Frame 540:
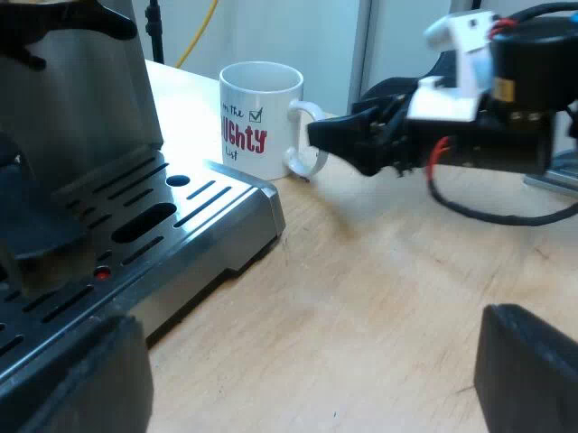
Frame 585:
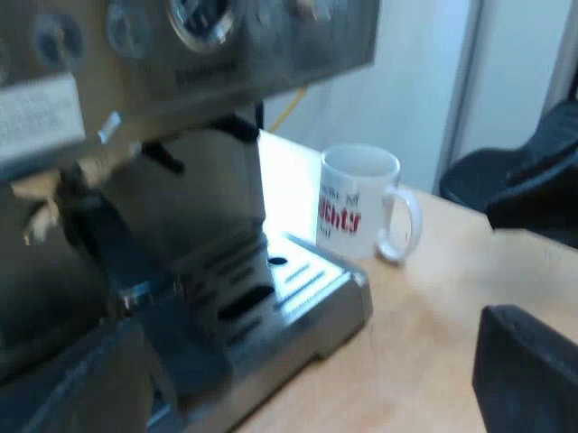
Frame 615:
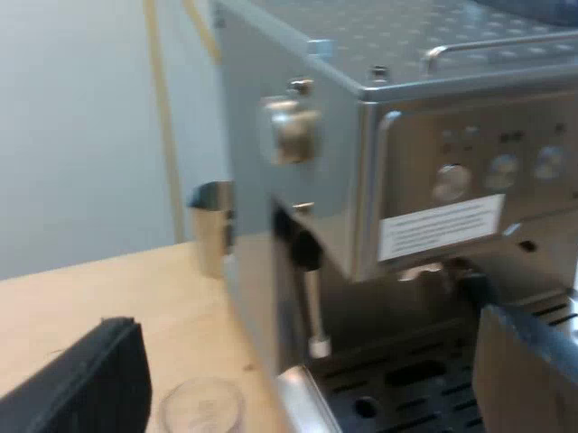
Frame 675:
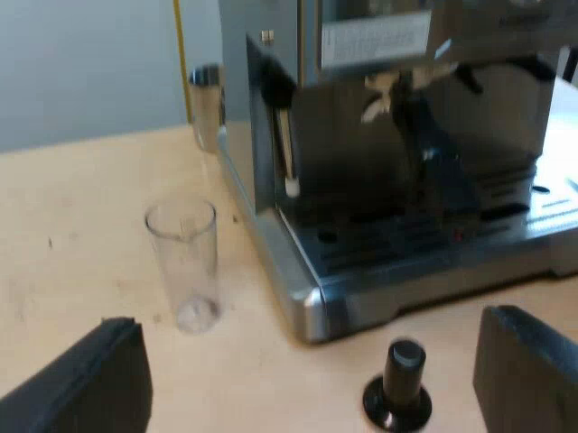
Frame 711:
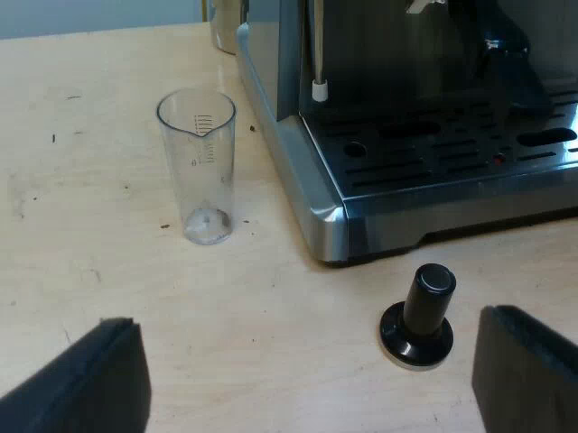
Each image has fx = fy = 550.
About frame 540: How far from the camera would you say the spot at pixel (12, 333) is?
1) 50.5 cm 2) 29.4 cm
2) 29.4 cm
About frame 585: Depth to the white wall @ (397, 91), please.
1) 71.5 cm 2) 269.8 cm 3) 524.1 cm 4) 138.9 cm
4) 138.9 cm
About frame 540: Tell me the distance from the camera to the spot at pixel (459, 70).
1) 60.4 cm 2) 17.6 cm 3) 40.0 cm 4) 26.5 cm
3) 40.0 cm
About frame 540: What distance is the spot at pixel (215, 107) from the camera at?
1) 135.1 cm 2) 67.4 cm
2) 67.4 cm
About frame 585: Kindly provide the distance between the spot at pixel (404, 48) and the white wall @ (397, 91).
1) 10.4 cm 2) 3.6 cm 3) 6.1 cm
1) 10.4 cm
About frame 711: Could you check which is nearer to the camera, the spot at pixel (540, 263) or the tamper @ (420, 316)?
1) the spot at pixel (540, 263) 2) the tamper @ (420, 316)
2) the tamper @ (420, 316)
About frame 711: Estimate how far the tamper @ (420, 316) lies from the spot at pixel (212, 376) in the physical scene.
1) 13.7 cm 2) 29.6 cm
1) 13.7 cm
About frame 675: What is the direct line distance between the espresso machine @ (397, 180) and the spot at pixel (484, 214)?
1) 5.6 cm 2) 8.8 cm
2) 8.8 cm
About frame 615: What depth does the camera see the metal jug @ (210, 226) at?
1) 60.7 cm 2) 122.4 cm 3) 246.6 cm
1) 60.7 cm
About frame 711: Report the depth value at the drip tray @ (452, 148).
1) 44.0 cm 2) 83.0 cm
1) 44.0 cm
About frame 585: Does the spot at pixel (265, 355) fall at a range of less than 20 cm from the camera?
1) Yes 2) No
2) No
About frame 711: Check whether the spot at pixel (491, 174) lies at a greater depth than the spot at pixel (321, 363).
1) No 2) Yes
2) Yes
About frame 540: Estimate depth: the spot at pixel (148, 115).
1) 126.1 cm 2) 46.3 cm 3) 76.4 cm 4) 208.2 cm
2) 46.3 cm
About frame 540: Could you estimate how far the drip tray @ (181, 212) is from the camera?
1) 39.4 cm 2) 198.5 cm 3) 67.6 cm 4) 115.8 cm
1) 39.4 cm
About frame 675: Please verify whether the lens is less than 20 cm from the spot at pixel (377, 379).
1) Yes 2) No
2) No
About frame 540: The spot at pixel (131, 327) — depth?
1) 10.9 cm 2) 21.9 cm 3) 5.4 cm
1) 10.9 cm
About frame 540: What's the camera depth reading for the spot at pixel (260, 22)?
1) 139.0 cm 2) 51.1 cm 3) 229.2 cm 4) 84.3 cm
1) 139.0 cm
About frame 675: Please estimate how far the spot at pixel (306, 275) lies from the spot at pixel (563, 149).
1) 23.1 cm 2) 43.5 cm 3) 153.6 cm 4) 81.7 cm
2) 43.5 cm
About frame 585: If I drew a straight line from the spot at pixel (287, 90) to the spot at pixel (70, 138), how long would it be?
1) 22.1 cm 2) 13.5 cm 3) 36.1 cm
2) 13.5 cm
